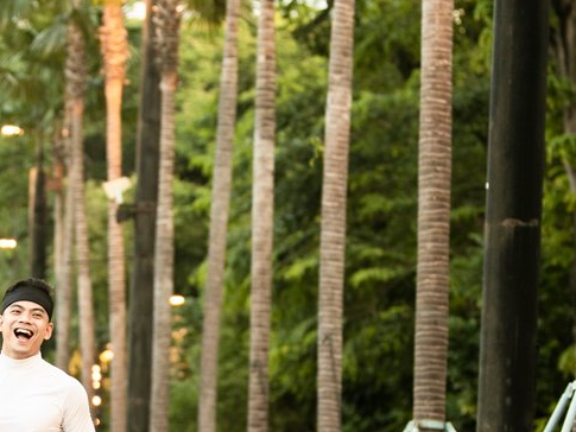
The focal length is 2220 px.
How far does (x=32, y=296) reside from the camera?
31.4 ft

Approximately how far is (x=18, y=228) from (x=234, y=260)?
63.6ft

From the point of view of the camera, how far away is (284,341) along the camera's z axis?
4184 centimetres

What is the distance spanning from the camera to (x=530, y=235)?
15299 millimetres

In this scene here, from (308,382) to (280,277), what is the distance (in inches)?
87.1

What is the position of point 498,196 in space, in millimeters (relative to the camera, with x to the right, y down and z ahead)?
(1434, -132, 15271)

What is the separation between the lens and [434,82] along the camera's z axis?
60.8 feet

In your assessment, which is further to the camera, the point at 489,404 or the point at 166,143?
the point at 166,143

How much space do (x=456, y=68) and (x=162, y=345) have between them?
39.7 feet

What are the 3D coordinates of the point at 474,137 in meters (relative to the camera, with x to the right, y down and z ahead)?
(3.30, -1.39, 39.63)

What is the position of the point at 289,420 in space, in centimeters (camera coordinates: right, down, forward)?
(3, 451, 4882)

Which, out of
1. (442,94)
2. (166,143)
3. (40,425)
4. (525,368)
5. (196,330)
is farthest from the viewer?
(196,330)

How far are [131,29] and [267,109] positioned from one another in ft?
80.2

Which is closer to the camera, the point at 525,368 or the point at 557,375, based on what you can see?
the point at 525,368

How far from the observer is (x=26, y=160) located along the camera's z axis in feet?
191

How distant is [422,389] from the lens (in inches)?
699

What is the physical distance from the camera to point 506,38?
50.6ft

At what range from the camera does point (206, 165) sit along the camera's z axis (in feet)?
161

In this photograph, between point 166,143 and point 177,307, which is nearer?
point 166,143

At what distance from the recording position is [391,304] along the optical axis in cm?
4200

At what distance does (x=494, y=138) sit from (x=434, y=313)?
2841 mm

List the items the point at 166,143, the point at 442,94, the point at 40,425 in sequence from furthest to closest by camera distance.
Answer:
1. the point at 166,143
2. the point at 442,94
3. the point at 40,425

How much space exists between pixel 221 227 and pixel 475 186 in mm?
14542
